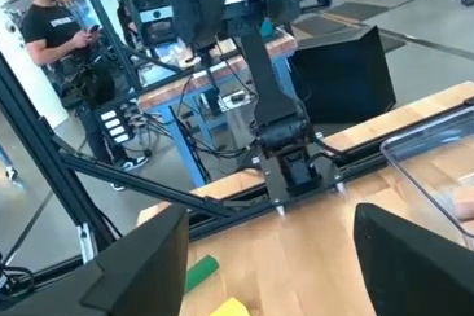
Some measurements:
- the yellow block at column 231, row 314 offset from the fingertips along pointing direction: 30.1 cm
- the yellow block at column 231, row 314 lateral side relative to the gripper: left
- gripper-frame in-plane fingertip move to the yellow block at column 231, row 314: 2.1 cm to the left, then 30.6 cm down
